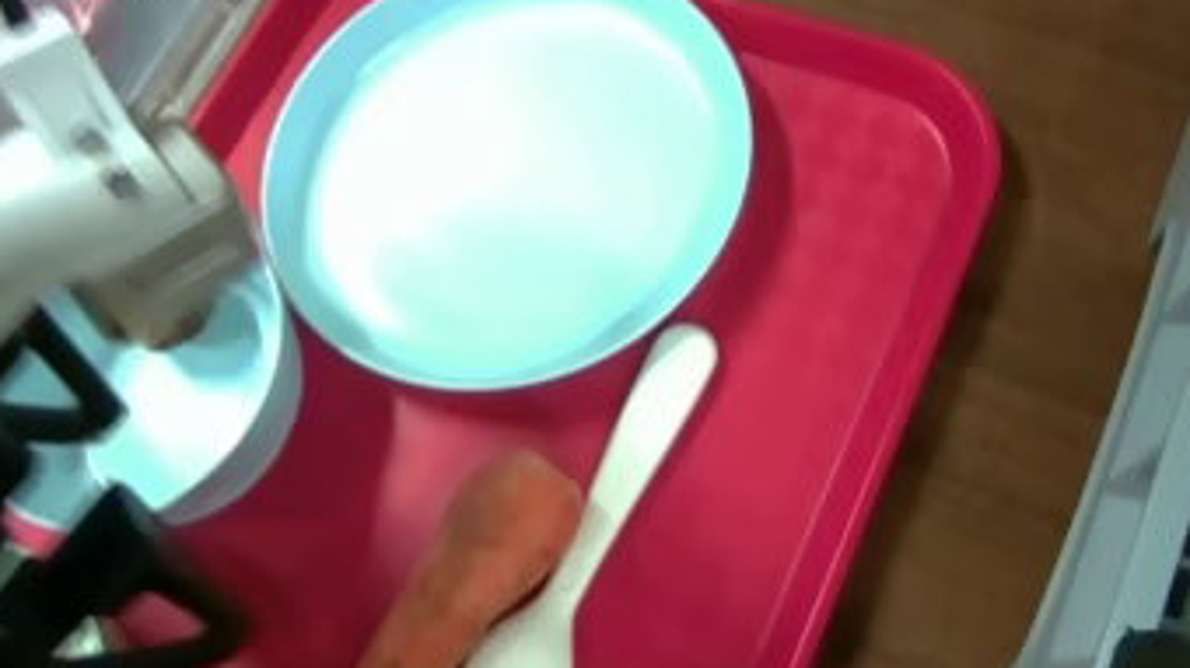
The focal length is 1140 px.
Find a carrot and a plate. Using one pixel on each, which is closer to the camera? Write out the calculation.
Carrot: pixel (516, 508), depth ~ 34.1 cm
Plate: pixel (509, 166), depth ~ 43.2 cm
Compare the depths: 34.1 < 43.2
Closer to the camera: carrot
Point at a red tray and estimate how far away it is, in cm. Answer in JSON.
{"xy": [827, 299], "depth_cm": 38.9}
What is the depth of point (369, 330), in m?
0.408
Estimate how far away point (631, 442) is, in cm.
37.5
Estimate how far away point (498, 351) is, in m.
0.402
